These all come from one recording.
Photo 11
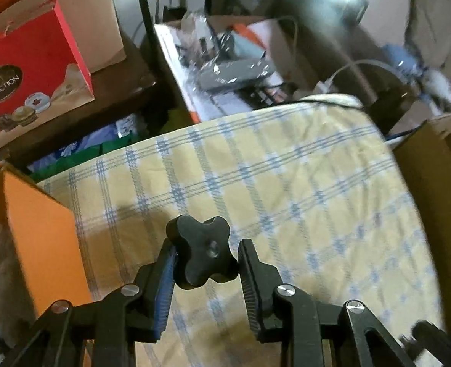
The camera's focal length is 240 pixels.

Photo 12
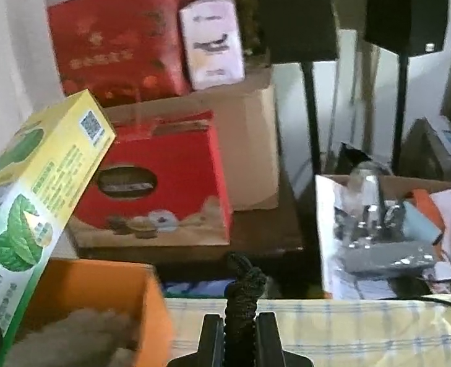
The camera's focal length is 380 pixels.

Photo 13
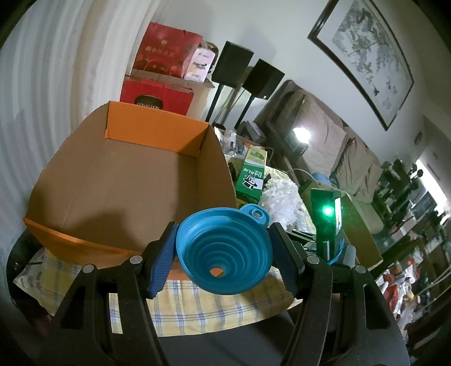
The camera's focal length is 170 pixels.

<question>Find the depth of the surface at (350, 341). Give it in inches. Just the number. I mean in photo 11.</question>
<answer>2.1</answer>
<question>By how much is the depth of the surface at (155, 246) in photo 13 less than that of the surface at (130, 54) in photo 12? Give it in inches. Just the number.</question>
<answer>20.4</answer>
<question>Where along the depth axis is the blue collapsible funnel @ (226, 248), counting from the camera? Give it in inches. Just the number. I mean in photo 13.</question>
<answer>4.5</answer>
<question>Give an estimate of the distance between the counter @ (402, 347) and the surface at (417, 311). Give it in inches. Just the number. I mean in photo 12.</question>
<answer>1.9</answer>
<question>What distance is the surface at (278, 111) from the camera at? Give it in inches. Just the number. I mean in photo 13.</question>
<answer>43.6</answer>
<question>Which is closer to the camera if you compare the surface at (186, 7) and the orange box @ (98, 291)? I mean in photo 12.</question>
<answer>orange box @ (98, 291)</answer>
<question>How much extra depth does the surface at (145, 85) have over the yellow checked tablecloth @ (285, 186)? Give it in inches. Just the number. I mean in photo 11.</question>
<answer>10.1</answer>
